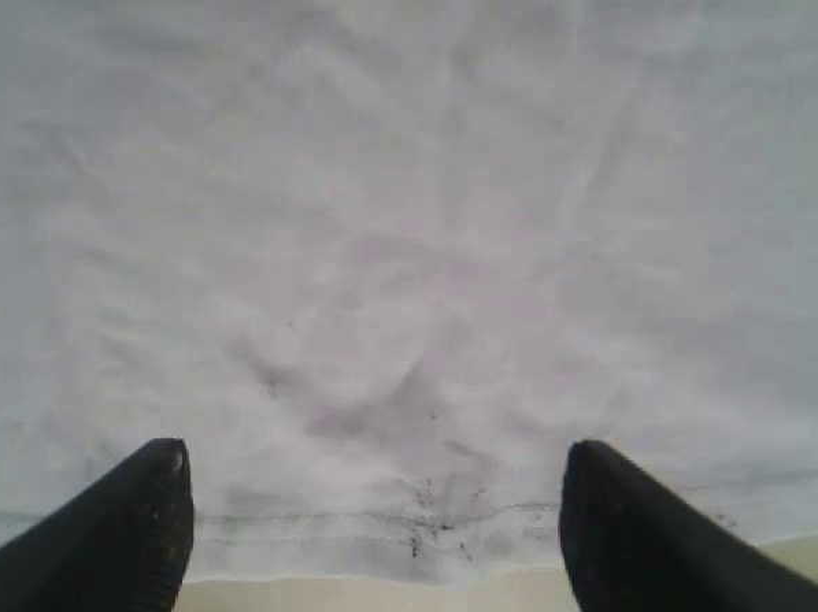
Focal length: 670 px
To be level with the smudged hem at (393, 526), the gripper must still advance 2.5 inches.
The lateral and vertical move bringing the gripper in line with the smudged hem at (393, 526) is 0.2 inches right and 2.4 inches down.
